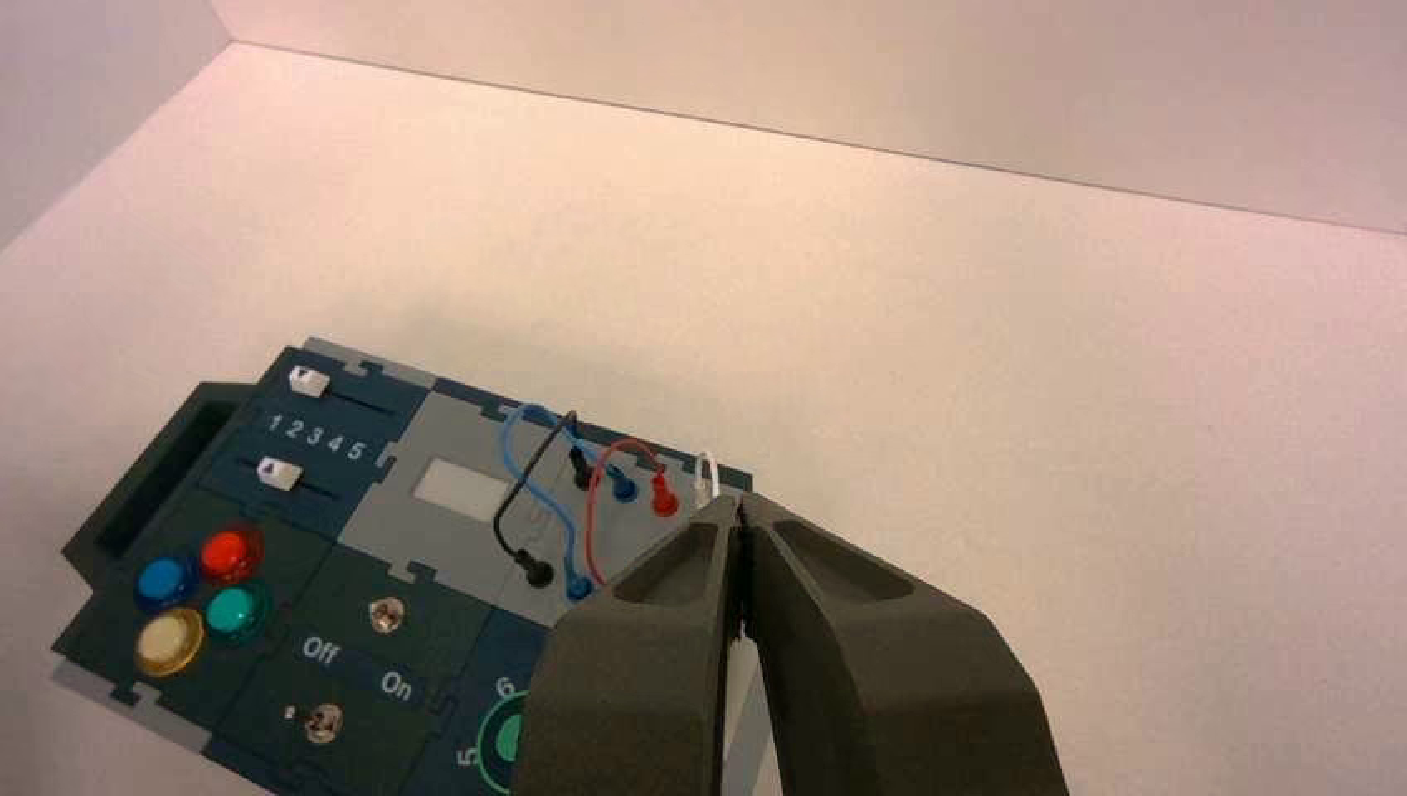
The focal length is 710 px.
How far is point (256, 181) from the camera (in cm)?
64.9
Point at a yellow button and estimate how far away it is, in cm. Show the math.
Position in the image: (173, 634)
Opposite edges: (170, 611), (170, 674)
Span in the image = 674 - 611 = 63 px
Real span ≈ 3.0 cm
Distance = focal length · real span / span in the image = 710 · 3.0 / 63 = 33.8 cm
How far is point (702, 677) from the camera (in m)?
0.073
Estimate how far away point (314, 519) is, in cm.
37.9
